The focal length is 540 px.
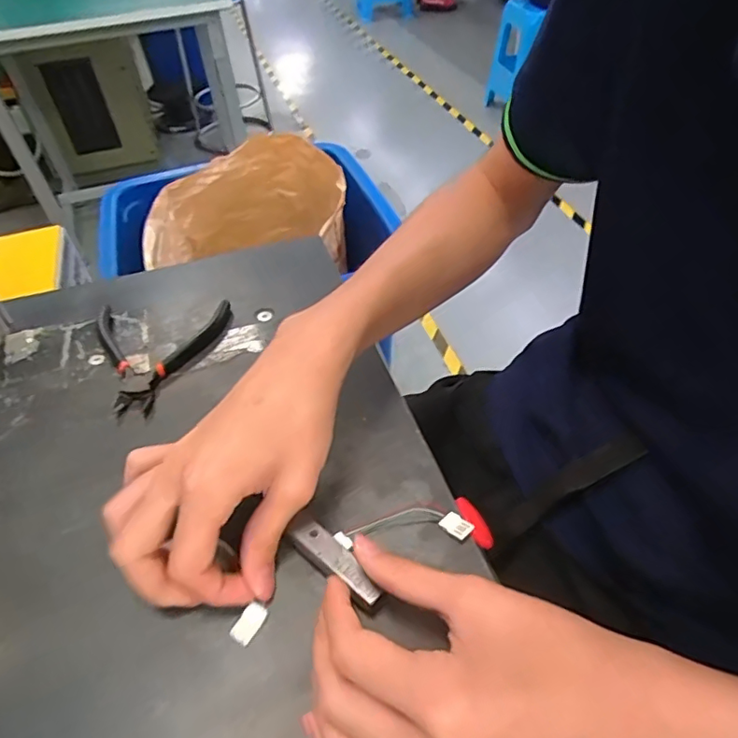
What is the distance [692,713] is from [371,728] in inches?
5.07

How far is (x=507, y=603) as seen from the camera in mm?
234

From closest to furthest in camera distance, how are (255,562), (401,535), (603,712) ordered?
(603,712) < (255,562) < (401,535)

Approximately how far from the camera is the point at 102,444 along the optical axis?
0.362m

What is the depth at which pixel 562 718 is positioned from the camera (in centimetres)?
20.5

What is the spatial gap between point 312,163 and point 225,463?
0.855 m

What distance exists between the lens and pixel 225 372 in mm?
406

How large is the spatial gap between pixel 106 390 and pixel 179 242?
591 mm

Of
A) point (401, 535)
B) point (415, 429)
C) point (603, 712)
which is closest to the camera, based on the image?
point (603, 712)

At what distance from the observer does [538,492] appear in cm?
44.5

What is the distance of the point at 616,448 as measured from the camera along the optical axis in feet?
1.349

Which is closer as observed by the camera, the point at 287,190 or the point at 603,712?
the point at 603,712

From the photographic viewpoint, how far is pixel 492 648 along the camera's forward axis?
211mm

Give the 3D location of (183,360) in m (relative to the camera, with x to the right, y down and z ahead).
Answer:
(-0.140, -0.007, 0.408)

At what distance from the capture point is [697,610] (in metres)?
0.360

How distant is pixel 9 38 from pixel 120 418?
178.0 cm

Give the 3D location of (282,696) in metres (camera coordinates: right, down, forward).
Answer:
(-0.041, 0.157, 0.259)

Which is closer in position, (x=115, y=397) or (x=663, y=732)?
(x=663, y=732)

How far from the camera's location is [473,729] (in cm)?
19.4

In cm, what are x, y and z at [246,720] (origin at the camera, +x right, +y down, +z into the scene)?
(-5.7, 16.3, 25.1)

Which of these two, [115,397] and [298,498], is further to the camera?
[115,397]

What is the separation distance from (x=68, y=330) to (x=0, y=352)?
0.165 ft

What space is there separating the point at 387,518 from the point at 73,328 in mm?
308
